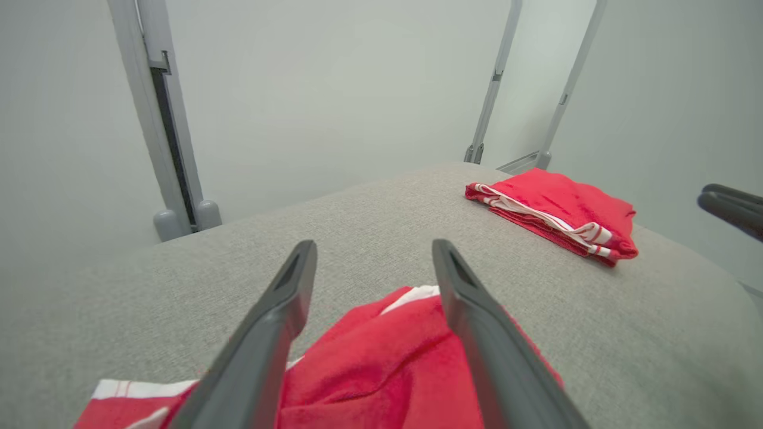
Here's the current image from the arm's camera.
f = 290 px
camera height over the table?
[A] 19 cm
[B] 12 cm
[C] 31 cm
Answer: [A]
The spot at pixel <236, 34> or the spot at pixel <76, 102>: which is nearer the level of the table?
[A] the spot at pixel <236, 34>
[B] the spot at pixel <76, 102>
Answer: [B]
